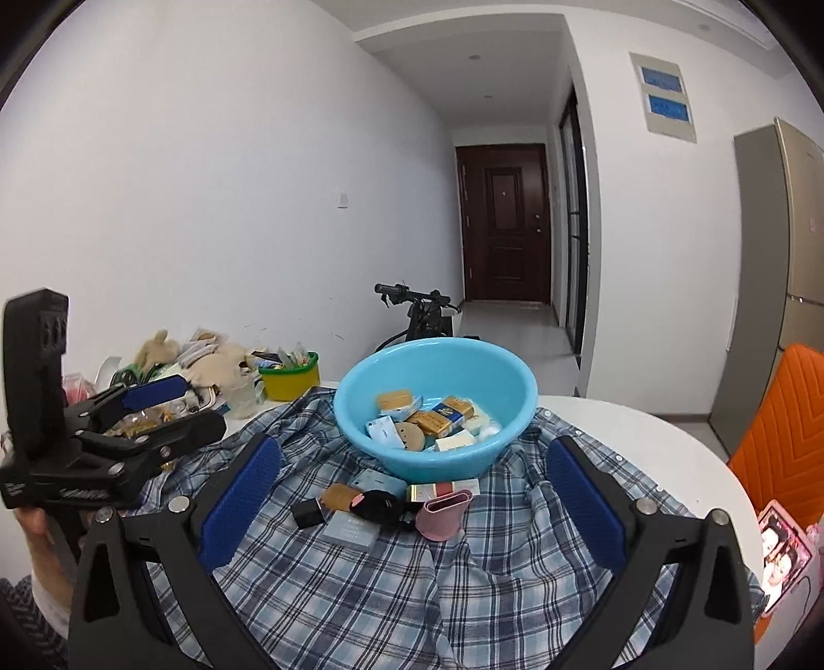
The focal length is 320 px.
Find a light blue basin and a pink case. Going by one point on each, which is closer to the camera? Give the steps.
Light blue basin: at (438, 356), depth ≈ 55.5 cm
Pink case: at (443, 516), depth ≈ 29.8 cm
Comparison: 29.8 < 55.5
Closer to the camera: pink case
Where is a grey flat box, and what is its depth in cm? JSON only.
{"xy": [350, 531], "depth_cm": 31.1}
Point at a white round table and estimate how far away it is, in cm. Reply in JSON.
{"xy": [644, 444], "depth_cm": 40.8}
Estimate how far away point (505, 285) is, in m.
3.821
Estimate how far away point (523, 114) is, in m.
2.563
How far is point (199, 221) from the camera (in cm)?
67.8
